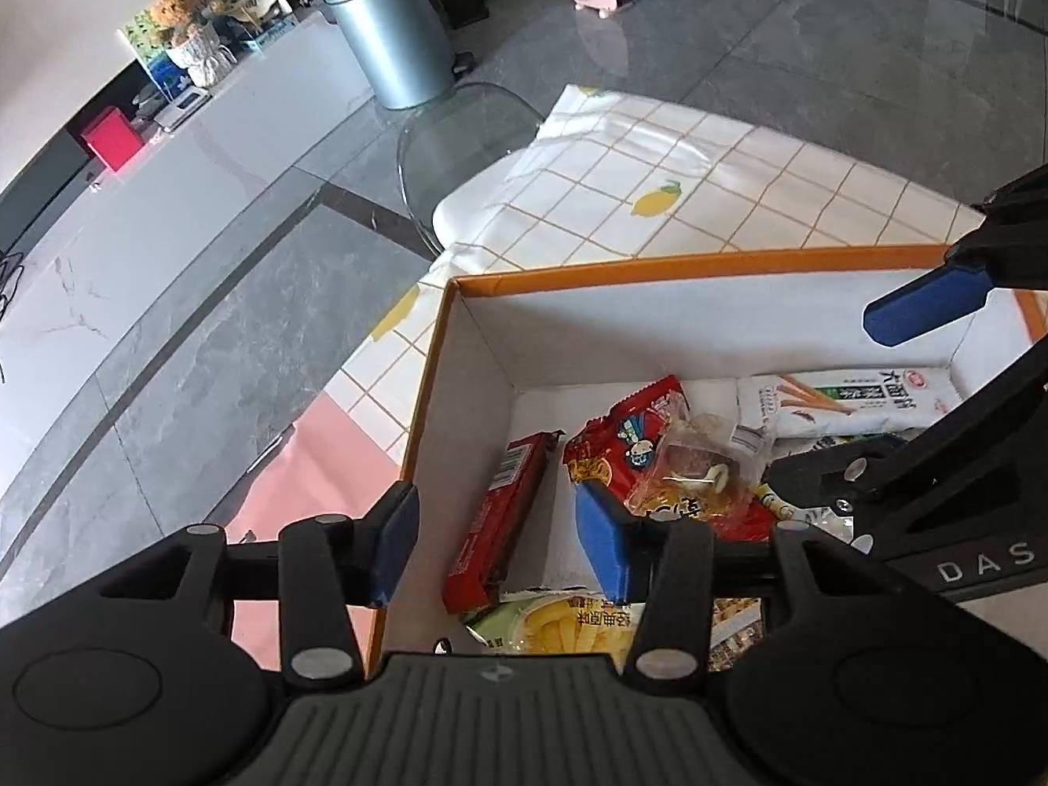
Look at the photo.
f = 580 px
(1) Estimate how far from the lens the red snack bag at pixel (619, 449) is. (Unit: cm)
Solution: 29.4cm
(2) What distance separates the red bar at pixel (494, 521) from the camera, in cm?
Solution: 27.2cm
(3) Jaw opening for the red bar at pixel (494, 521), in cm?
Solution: 2.3cm
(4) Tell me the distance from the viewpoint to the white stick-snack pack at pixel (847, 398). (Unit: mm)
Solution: 265mm
